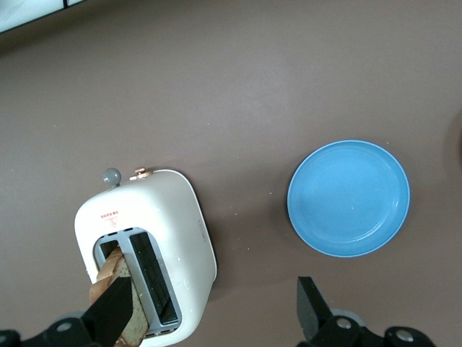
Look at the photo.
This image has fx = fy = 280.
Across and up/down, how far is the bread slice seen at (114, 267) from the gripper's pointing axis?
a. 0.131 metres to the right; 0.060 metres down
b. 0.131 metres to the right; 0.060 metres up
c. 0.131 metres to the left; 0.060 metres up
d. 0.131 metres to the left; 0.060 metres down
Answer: d. 0.131 metres to the left; 0.060 metres down
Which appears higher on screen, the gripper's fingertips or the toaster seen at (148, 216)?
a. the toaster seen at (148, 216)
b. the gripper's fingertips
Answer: a. the toaster seen at (148, 216)
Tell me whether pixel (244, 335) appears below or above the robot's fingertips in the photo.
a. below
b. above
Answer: a. below
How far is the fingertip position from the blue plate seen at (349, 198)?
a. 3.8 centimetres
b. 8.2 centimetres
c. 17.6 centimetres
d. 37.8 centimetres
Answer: d. 37.8 centimetres
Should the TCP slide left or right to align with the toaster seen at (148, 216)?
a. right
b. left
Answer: b. left
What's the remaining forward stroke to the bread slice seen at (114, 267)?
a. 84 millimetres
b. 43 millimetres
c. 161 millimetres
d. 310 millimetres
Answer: c. 161 millimetres
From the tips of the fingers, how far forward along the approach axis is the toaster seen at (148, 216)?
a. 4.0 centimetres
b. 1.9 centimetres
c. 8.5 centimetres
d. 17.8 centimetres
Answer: d. 17.8 centimetres
